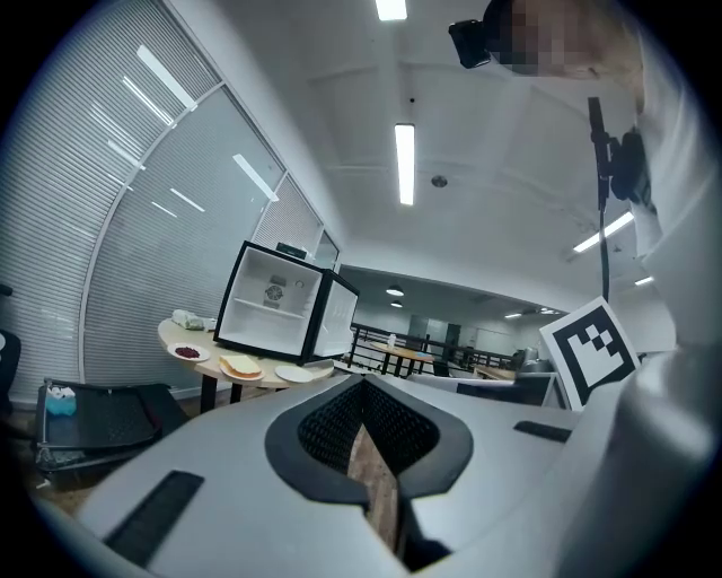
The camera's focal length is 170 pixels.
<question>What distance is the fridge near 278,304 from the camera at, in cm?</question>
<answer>92.4 cm</answer>
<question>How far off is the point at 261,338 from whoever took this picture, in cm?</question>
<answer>83.4 cm</answer>
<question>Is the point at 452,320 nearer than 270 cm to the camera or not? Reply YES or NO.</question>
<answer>NO</answer>
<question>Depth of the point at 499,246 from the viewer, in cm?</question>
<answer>284.6 cm</answer>
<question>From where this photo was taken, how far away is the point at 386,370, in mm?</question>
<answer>2678 mm</answer>
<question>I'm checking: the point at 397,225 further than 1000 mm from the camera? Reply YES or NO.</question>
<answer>YES</answer>
